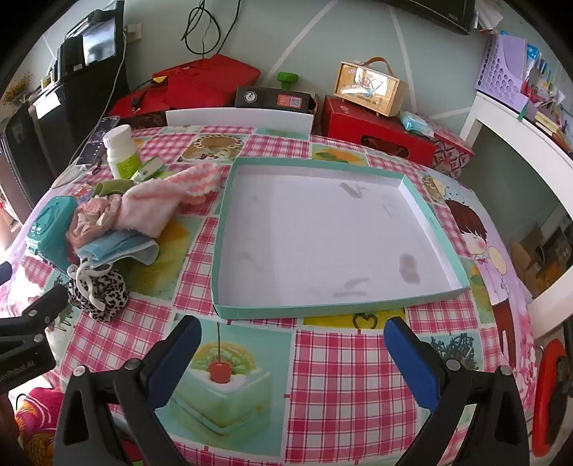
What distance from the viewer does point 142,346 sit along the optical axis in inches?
6.20

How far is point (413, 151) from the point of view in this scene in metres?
0.505

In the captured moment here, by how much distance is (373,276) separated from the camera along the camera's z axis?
0.231 metres

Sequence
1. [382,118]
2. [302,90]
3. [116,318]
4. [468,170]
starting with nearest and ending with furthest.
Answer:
1. [116,318]
2. [382,118]
3. [302,90]
4. [468,170]

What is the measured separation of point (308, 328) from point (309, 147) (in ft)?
1.123

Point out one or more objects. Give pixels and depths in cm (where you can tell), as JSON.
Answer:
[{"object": "blue face mask", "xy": [118, 251], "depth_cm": 17.1}, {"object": "pink crumpled cloth", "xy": [93, 215]}, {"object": "fluffy pink sock", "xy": [161, 197], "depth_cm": 20.9}, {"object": "shallow teal box lid", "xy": [312, 310], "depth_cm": 18.1}, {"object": "leopard-print cloth", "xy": [104, 294], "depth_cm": 15.8}]

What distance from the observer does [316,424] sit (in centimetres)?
13.7

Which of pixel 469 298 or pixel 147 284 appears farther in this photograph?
pixel 469 298

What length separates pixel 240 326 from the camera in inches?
7.32

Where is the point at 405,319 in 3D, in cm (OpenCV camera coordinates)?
(12.2, 7.1, 20.5)

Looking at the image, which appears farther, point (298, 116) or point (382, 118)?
point (382, 118)

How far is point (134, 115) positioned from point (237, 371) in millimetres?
740

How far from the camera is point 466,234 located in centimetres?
30.7

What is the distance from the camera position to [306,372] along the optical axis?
0.544ft

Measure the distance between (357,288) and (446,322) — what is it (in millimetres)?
125

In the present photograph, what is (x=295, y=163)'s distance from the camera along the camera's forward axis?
31.3 centimetres

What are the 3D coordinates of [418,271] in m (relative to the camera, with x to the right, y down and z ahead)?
(0.160, 0.023, 0.243)

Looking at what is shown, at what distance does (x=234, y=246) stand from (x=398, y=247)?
204 mm
